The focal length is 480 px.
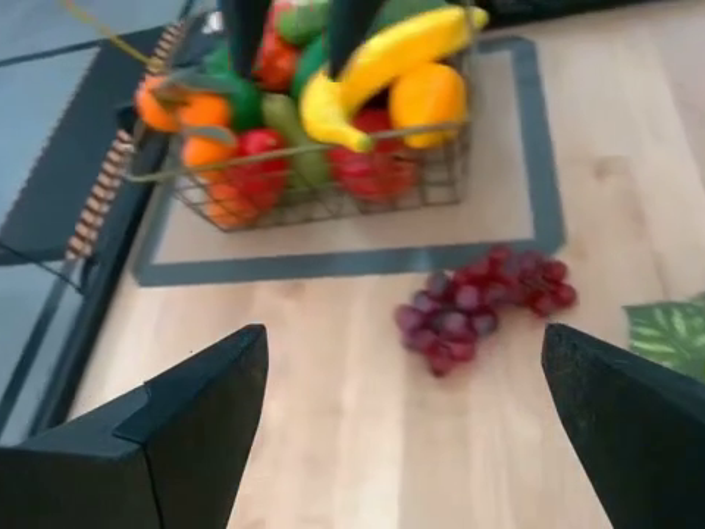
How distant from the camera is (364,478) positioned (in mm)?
326

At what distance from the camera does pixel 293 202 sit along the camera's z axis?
0.476 metres

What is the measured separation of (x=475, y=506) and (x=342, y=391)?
0.121m

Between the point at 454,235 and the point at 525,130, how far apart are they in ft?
0.434

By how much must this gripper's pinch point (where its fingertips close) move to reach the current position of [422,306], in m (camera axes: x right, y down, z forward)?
(0.039, 0.010, 0.236)

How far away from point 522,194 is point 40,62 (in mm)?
3259

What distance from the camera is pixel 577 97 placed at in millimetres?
448

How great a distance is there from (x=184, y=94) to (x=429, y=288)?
9.55 inches

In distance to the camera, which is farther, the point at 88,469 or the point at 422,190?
the point at 422,190

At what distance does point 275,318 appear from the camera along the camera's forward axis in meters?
0.415

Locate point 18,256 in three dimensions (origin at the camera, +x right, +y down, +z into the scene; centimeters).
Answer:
(-133.6, -3.2, 190.9)

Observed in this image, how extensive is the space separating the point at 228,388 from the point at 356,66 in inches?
12.27

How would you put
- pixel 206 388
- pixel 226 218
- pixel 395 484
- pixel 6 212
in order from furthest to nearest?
pixel 6 212 > pixel 226 218 > pixel 395 484 > pixel 206 388

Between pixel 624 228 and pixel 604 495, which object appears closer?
pixel 604 495

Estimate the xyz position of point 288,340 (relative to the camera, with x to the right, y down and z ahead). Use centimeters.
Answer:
(-5.3, 6.3, 40.0)

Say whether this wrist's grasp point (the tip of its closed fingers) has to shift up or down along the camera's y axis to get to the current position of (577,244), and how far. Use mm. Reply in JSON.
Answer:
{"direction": "up", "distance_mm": 36}

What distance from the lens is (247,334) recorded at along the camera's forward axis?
10.2 centimetres

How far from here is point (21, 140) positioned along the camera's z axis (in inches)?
93.46

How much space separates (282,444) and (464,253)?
0.209m

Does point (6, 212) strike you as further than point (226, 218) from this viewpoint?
Yes

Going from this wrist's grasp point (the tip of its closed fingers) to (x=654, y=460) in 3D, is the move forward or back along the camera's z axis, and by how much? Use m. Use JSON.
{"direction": "back", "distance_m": 0.038}

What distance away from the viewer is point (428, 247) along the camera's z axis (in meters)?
0.408

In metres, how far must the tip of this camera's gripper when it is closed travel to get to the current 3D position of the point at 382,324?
0.277

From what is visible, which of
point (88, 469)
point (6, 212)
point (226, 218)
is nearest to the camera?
point (88, 469)

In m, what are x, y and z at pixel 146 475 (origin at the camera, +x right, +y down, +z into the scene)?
(-0.026, 0.027, 0.061)

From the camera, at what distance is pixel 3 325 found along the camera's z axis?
1.741 m

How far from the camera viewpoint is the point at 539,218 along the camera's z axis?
0.392 meters
